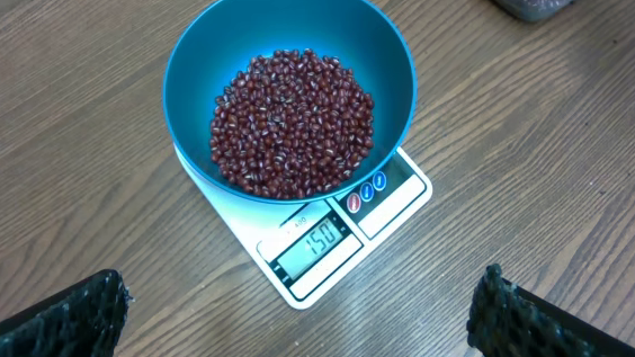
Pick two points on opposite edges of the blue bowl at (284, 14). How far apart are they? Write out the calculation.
Real size ≈ 16.7 cm
Opposite edges: (163, 91), (416, 91)
Size in pixels = 416 - 163 = 253 px
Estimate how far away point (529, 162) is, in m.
0.325
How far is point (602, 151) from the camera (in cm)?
32.7
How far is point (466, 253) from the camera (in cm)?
30.2
